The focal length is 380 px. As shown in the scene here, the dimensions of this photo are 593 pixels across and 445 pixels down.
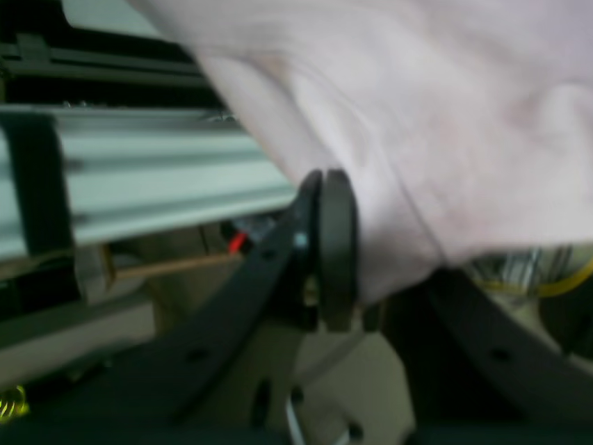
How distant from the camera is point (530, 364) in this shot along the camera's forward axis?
5.2 centimetres

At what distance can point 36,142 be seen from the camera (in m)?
0.194

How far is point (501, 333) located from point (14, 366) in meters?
3.299

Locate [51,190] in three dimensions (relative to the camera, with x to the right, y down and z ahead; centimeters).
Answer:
(-11.6, -1.6, 20.1)

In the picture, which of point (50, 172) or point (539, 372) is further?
point (50, 172)

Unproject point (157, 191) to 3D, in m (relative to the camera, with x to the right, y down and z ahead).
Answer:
(-0.077, -0.018, 0.231)

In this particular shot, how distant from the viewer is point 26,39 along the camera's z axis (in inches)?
48.84

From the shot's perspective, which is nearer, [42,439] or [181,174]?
[42,439]

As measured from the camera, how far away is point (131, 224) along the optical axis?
0.227m

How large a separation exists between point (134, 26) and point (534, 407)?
576mm

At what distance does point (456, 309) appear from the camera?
0.221 ft

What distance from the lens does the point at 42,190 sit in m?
0.199

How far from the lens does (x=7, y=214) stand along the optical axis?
195mm

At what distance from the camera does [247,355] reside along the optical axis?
64 mm

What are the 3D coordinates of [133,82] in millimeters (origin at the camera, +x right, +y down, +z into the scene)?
(-548, -482, 1395)

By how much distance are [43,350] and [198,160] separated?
3123mm

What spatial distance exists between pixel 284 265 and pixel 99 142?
0.549 ft

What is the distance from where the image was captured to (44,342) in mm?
2783

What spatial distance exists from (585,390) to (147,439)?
0.175ft

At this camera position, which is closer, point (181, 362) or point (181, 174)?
point (181, 362)

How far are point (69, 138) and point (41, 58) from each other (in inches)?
52.28
